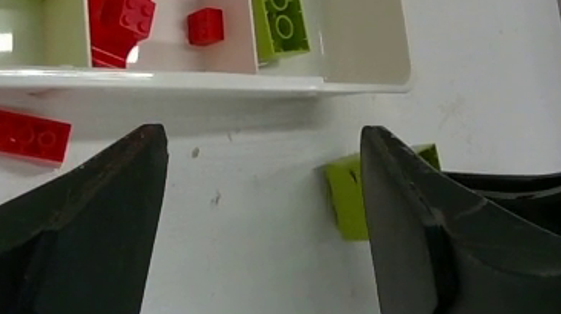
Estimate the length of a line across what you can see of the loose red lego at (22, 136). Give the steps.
True span ≈ 1.8 cm
Edges: (18, 159), (28, 114)
Span in the image = √((28 − 18)² + (159 − 114)²) = 46 px
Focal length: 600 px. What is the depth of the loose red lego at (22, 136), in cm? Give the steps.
Depth = focal length × true span / span in the image = 600 × 1.8 / 46 = 23.5 cm
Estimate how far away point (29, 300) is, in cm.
7.2
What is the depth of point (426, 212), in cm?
9.0
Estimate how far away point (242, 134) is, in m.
0.326
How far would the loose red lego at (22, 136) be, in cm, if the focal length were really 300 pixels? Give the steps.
Depth = focal length × true span / span in the image = 300 × 1.8 / 46 = 11.7 cm
